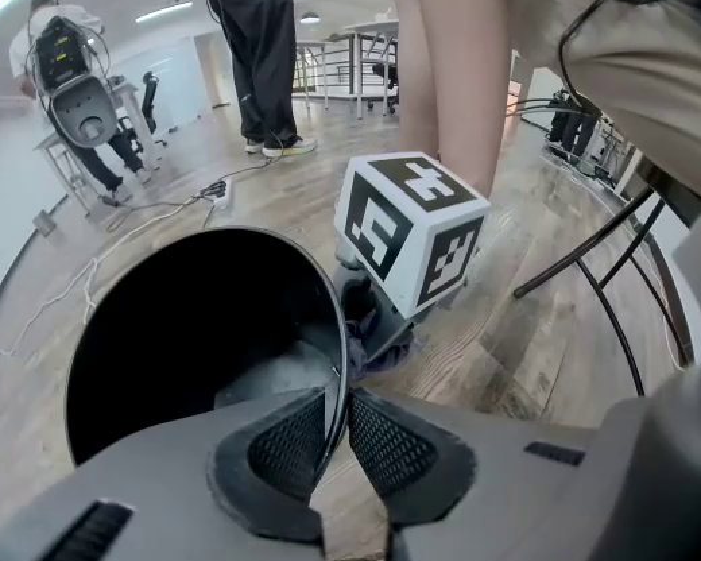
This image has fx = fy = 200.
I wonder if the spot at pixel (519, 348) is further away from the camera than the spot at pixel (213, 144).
no
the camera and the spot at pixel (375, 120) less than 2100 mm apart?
yes
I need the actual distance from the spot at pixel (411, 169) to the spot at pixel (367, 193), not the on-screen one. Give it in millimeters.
33 mm
